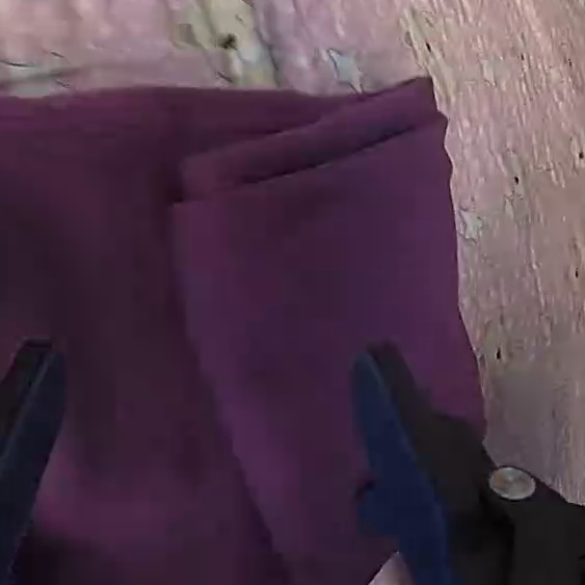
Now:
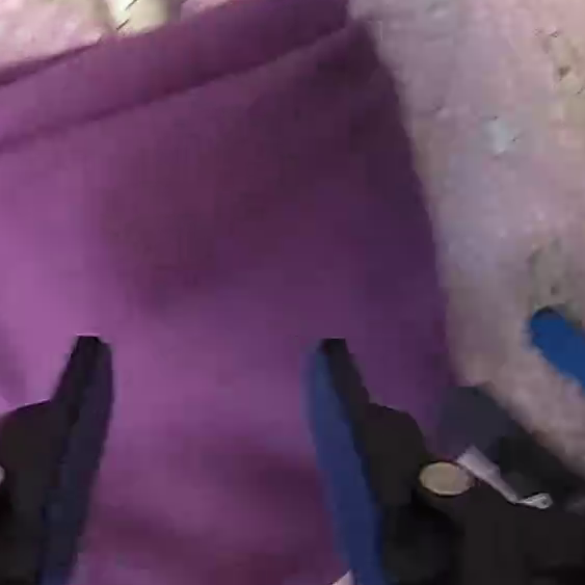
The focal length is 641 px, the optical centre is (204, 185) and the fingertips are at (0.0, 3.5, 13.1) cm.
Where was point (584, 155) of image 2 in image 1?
[524, 250]
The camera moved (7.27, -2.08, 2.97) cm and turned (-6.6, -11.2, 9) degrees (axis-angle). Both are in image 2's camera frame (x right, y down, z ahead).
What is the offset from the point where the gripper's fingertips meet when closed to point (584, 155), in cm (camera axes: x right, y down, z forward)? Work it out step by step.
In image 1: (524, 250)
Lens distortion: too large to triangulate
Estimated depth ≈ 29.5 cm
Right of the camera ≈ 20.0 cm
Down from the camera ≈ -1.6 cm
Offset = (right, down, depth) - fingertips = (20.0, -1.6, 29.5) - (0.0, 3.5, 13.1) = (20.0, -5.1, 16.4) cm
Between the fingers? no
